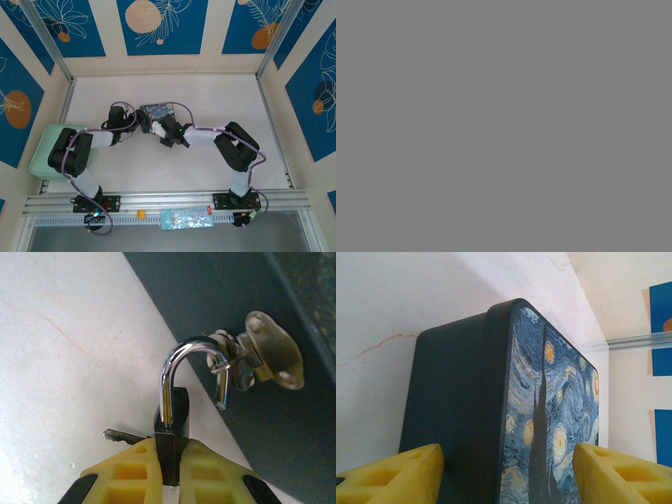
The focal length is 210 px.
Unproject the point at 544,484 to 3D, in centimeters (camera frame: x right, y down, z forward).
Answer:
(2.2, 5.8, 11.1)

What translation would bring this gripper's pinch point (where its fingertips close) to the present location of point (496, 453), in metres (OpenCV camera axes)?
(-0.005, -0.005, -0.012)

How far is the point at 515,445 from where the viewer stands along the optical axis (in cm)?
9.0

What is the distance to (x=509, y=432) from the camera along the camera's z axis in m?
0.09

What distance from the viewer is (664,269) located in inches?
17.31

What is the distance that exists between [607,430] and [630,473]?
660 millimetres

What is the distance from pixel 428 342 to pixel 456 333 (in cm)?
2.4

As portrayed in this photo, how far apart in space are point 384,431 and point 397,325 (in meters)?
0.06

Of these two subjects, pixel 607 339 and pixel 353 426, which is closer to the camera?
pixel 353 426

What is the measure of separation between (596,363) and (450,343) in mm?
527

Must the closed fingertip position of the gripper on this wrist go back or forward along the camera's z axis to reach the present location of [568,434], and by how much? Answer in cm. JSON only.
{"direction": "forward", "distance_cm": 4.8}

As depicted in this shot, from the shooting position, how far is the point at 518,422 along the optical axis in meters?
0.09

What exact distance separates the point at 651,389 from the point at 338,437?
0.81 metres

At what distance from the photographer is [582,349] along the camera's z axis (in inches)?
17.98

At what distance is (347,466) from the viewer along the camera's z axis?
0.330 ft

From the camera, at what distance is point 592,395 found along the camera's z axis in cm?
20.1

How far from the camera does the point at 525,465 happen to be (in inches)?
3.77

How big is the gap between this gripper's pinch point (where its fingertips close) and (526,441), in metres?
0.01

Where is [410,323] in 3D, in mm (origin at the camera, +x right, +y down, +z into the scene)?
(-60, -35, 130)

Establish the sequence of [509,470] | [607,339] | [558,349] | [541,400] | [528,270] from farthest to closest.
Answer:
[607,339] > [528,270] > [558,349] > [541,400] > [509,470]

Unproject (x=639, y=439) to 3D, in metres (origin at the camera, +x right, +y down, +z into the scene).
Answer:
(0.437, 0.200, 0.658)

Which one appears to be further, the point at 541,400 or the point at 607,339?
the point at 607,339

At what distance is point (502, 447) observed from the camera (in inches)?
3.24

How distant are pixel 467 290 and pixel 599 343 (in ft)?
1.76

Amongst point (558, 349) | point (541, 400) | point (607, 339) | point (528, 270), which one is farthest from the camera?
point (607, 339)

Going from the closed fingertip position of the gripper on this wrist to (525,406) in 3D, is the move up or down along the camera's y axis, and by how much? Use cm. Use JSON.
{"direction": "up", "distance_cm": 2.1}

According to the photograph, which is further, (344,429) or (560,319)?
(560,319)
